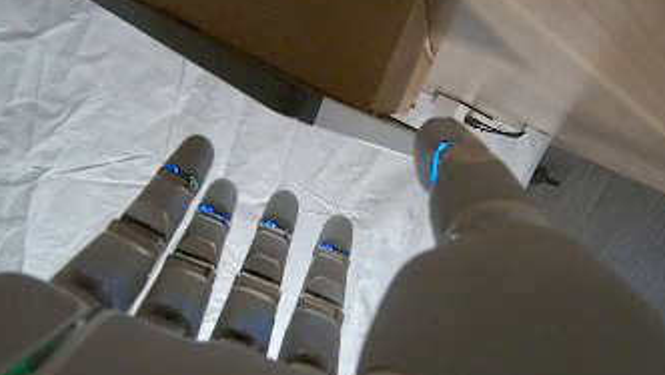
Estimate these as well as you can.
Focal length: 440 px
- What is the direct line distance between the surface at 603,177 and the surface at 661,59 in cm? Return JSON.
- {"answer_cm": 212.3}
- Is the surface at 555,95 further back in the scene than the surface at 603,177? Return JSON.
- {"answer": false}
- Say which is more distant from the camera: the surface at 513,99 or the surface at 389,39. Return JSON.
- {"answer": "surface at 513,99"}
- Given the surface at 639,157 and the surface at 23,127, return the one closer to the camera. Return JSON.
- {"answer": "surface at 639,157"}
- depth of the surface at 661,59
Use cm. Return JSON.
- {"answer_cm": 18.0}
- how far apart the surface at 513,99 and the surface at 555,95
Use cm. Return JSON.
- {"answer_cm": 16.0}
